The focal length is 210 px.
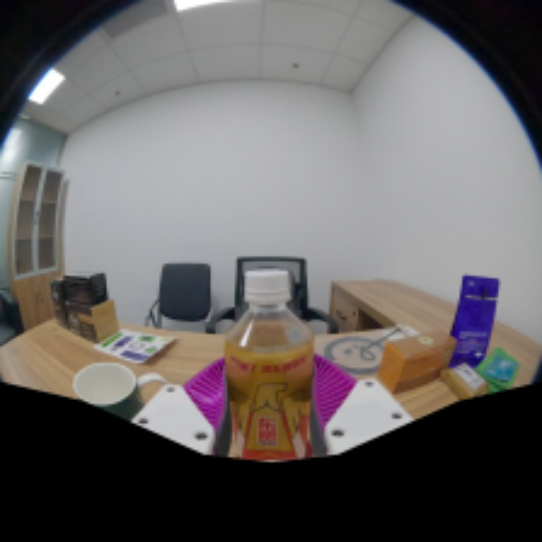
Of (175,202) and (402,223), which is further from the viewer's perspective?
(175,202)

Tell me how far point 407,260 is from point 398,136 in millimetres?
822

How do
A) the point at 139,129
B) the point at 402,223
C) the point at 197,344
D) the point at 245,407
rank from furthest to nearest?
the point at 139,129 > the point at 402,223 > the point at 197,344 > the point at 245,407

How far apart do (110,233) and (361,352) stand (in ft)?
6.47

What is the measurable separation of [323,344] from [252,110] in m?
1.80

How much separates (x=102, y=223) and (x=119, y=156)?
651 mm

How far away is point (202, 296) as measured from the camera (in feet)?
4.48

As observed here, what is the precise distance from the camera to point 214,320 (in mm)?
1029

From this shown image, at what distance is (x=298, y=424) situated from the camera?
103 mm

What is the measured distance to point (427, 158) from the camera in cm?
77.7

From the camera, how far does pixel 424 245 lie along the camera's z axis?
93.0 centimetres

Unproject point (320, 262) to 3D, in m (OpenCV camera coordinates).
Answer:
(0.371, -0.056, 1.600)

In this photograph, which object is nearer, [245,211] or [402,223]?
[402,223]

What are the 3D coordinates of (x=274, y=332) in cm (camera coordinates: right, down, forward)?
(0.1, 3.2, 10.3)

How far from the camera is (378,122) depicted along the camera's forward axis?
1.15 metres

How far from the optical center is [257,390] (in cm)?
9.6

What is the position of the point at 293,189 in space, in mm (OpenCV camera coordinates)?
(163, -603, 1513)

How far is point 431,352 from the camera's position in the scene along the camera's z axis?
250mm

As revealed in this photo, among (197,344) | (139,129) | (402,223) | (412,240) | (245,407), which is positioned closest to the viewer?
(245,407)

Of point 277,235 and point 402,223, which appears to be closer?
point 402,223

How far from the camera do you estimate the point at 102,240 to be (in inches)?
55.94

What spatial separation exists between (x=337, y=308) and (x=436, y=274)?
2.057 ft

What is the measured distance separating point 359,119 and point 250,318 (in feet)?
6.82
